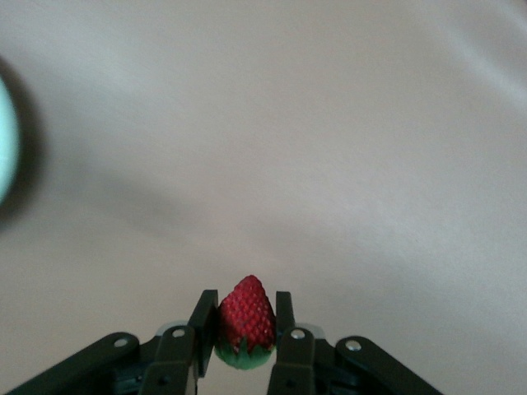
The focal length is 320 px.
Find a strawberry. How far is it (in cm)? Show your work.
Location: (244, 317)
Edges: (245, 276), (245, 369)
Apparent size = 369 − 276 = 93 px
True size ≈ 4.0 cm
Depth = focal length × true size / apparent size = 320 × 4.0 / 93 = 13.8 cm
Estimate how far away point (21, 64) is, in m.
0.27
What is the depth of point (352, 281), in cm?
31.8
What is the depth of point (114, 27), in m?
0.27
